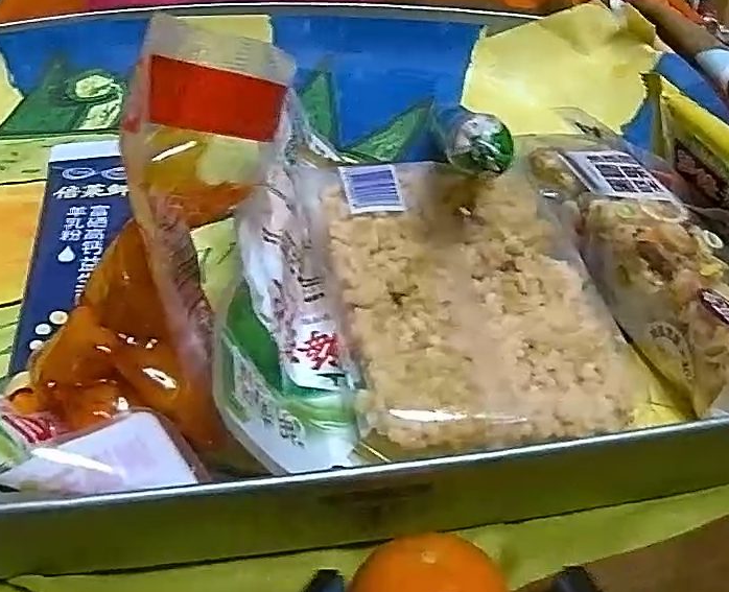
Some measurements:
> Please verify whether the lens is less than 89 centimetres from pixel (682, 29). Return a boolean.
True
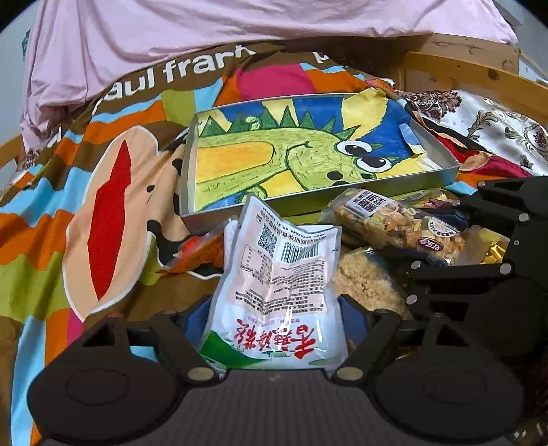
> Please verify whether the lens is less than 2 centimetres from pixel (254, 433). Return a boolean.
False
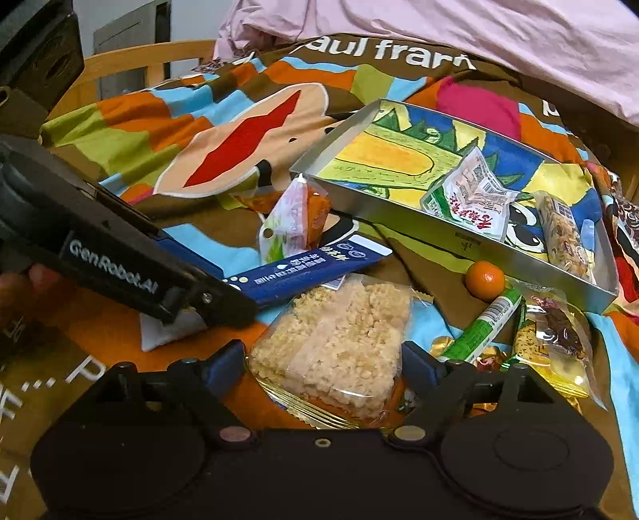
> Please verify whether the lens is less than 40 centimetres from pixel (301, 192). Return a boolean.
True
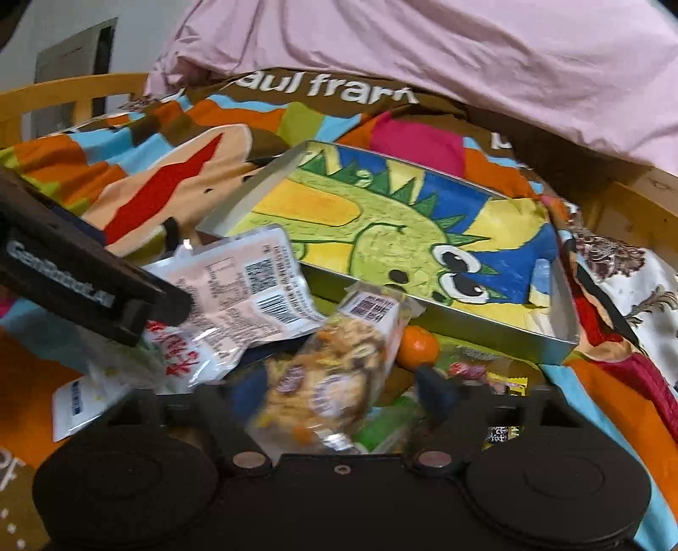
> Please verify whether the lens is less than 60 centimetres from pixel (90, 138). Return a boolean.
True
